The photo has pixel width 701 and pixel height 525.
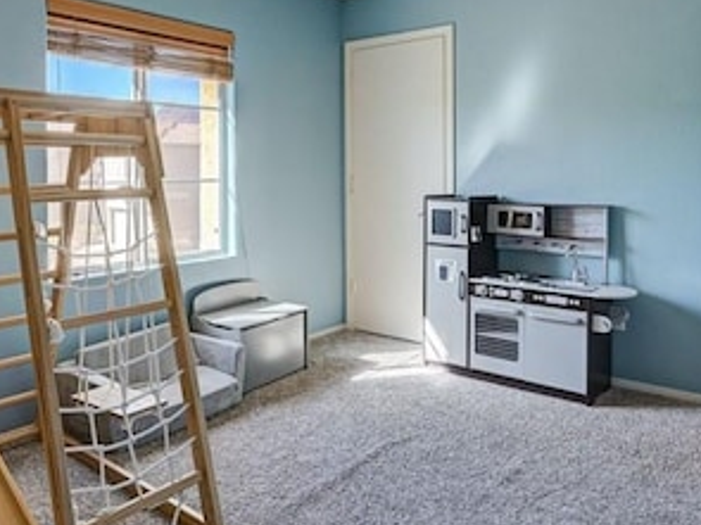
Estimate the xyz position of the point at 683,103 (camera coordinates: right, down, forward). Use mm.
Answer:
(1816, -915, 3619)

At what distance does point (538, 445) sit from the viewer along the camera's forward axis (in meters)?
3.14

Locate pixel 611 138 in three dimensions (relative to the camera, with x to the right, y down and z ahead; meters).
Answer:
(1.53, -0.77, 3.85)

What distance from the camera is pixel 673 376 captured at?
3.86 metres

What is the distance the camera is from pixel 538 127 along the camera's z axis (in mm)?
4082

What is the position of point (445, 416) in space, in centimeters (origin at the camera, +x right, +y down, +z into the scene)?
(46, 78, 343)

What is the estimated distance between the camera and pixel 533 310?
12.4ft

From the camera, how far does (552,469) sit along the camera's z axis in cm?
292

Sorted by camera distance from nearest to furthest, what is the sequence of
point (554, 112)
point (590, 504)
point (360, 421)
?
point (590, 504) < point (360, 421) < point (554, 112)

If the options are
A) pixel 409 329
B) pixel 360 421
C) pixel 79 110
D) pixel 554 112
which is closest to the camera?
pixel 79 110

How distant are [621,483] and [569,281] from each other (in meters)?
1.43

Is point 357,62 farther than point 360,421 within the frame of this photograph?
Yes

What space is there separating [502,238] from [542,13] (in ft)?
4.84

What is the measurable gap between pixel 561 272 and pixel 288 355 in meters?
1.80

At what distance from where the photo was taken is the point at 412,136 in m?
4.52

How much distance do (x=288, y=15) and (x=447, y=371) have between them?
2.67m

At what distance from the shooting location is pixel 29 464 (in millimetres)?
2618

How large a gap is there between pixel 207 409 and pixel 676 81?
3.14 m

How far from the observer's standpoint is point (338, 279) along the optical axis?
4.94 metres

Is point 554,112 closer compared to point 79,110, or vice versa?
point 79,110

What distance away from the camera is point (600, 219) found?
3941 millimetres

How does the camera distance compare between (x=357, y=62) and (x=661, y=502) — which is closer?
(x=661, y=502)

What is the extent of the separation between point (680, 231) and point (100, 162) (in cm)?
316
